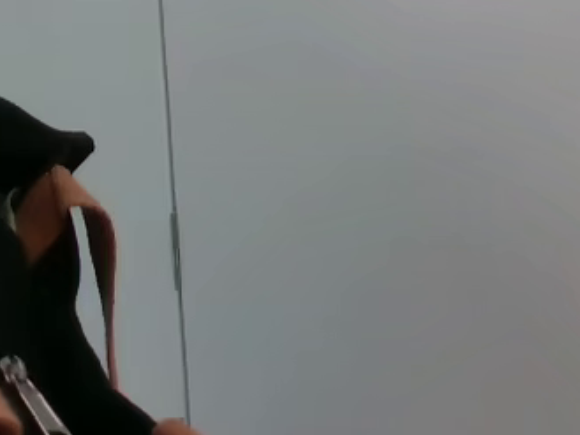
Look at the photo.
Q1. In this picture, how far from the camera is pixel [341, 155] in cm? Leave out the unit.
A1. 48.0

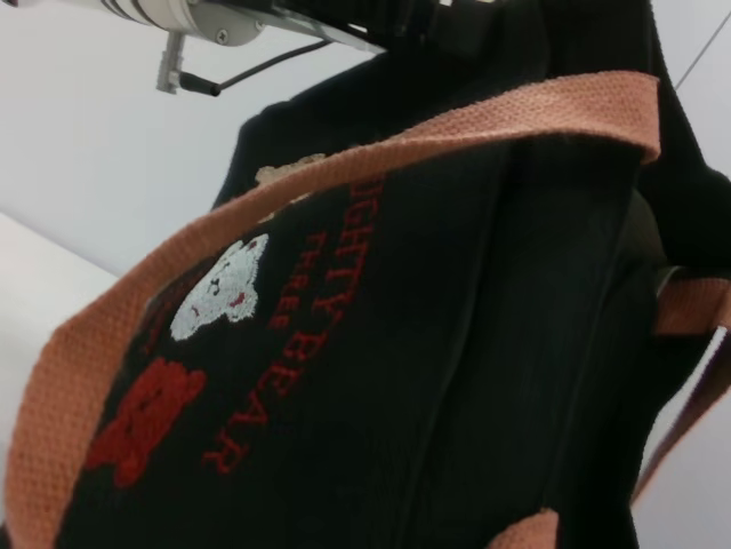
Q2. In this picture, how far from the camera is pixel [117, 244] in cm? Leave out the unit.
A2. 84.4

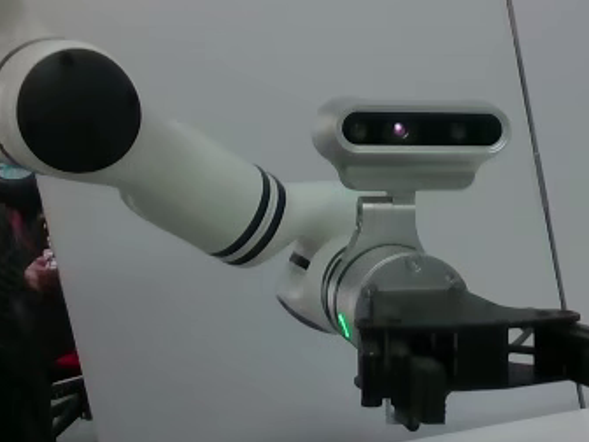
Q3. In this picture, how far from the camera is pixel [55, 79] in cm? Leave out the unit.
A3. 45.5

